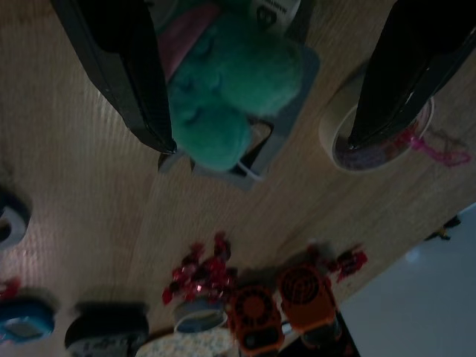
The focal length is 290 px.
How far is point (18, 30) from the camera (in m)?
0.138
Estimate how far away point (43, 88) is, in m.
0.160
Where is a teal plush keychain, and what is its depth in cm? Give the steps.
Location: (232, 71)
Opposite edges: (161, 28), (263, 116)
Size in pixels = sqrt((263 - 161)^2 + (116 - 28)^2) = 135 px
Real size: about 5.1 cm
Depth = focal length * real size / size in pixels = 290 * 5.1 / 135 = 11.0 cm
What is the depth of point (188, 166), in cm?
22.8
